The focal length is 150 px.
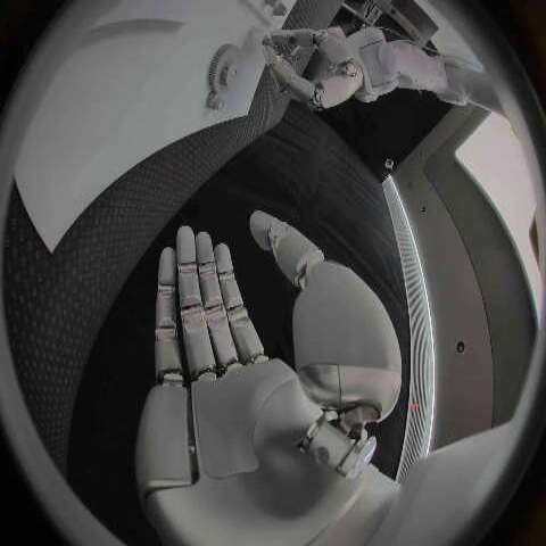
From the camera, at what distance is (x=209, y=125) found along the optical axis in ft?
0.623

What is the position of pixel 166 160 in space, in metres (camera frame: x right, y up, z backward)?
(-0.140, 0.121, -0.157)

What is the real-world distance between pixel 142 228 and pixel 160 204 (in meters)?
0.042

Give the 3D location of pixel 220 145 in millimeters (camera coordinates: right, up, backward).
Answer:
(-104, 215, -268)

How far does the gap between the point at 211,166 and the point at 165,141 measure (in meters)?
0.168

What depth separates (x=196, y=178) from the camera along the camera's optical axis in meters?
0.257

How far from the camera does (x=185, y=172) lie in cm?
21.5

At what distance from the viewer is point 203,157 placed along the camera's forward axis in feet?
0.783

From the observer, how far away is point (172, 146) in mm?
151

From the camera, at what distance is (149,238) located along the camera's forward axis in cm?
20.0

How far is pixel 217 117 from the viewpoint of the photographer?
0.196 metres

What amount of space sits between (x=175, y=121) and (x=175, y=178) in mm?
84

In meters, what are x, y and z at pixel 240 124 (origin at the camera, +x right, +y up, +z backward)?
(-0.068, 0.279, -0.290)

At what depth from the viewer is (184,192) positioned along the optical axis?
0.805ft

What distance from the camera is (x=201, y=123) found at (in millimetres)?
171
